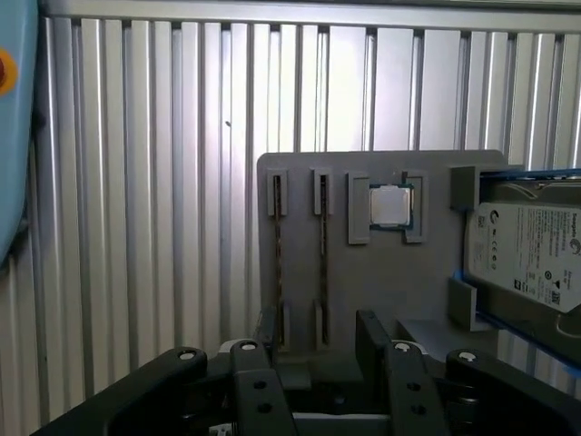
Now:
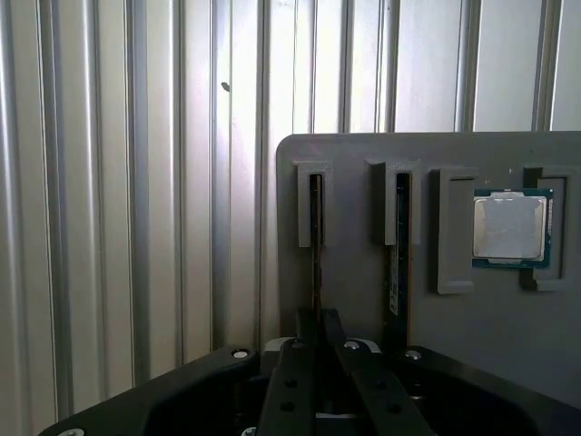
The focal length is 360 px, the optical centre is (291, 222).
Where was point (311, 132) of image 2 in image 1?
[278, 152]
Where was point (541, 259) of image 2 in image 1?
[408, 224]
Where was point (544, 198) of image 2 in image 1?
[408, 189]
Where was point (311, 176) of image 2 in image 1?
[274, 177]
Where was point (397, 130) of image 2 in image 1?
[328, 150]
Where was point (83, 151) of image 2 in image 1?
[145, 162]
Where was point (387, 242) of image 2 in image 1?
[316, 213]
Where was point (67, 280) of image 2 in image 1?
[134, 237]
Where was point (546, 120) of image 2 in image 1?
[416, 143]
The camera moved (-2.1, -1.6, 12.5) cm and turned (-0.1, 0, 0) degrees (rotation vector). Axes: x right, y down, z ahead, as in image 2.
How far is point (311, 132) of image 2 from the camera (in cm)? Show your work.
Match in image 1: (278, 152)
Lens distortion: small
Without the rotation = (278, 152) rotated by (0.1, 0, 0) degrees = (278, 151)
Parallax in x = 278 - 311 = -33 px
Pixels from centre = 278 - 291 = -13 px
Depth = (focal length * move right - pixels from centre * move ahead) / parallax = (360 * (-2.1) - (-13) * 12.5) / (-33) = (-756 - (-162.5)) / (-33) = -593.5 / (-33) = 18.0 cm
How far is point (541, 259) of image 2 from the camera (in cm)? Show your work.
Match in image 1: (408, 224)
Lens distortion: small
Without the rotation = (408, 224) rotated by (0.1, 0, 0) degrees = (408, 223)
Parallax in x = 408 - 541 = -133 px
Pixels from centre = 408 - 291 = 117 px
Depth = (focal length * move right - pixels from centre * move ahead) / parallax = (360 * (-2.1) - 117 * 12.5) / (-133) = (-756 - 1462.5) / (-133) = -2218.5 / (-133) = 16.7 cm
